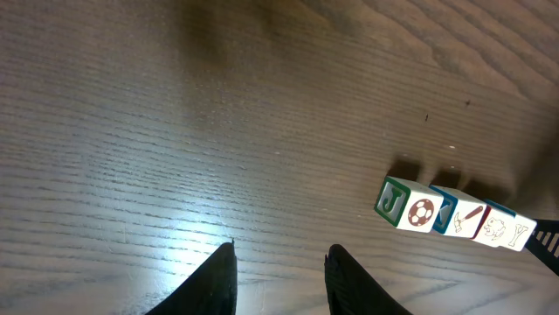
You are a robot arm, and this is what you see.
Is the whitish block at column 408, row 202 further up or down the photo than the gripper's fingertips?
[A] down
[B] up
[B]
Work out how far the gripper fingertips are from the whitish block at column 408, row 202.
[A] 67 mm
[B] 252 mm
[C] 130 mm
[C]
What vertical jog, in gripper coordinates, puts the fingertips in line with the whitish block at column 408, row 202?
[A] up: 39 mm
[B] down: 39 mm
[B]
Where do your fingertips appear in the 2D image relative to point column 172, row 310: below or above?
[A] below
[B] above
[B]
